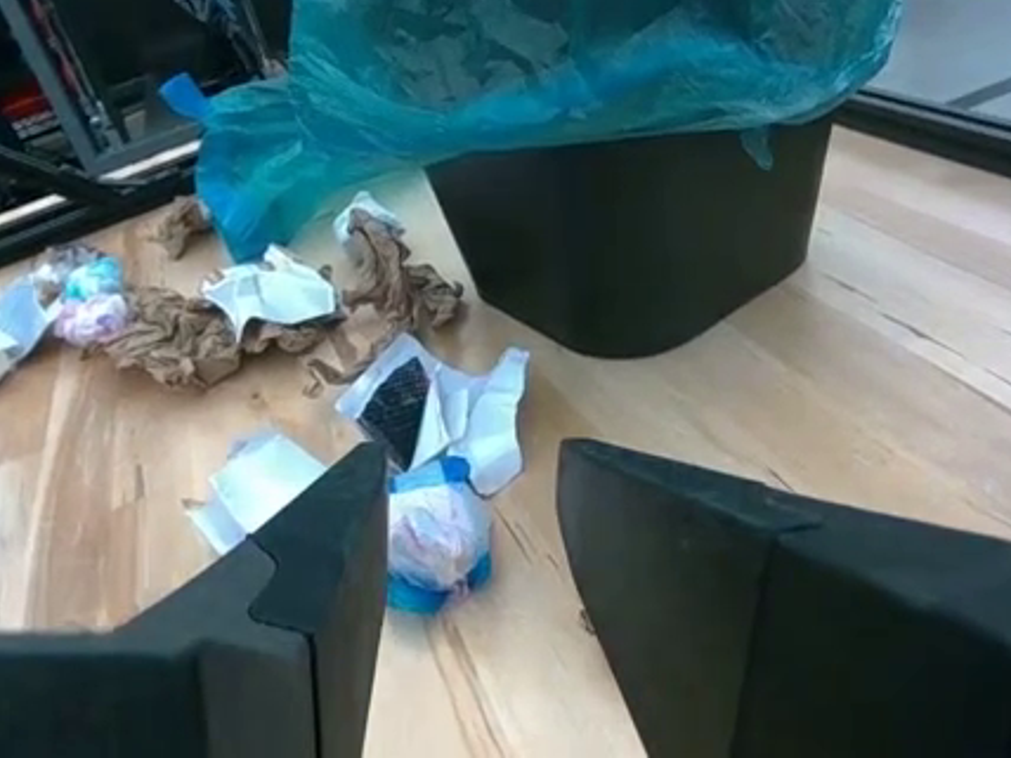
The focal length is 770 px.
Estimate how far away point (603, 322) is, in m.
0.353
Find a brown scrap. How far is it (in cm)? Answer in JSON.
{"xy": [185, 223], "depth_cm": 63.8}
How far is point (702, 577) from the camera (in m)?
0.068
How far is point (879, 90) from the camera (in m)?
0.486
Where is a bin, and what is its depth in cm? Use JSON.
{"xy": [624, 237], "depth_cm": 31.5}
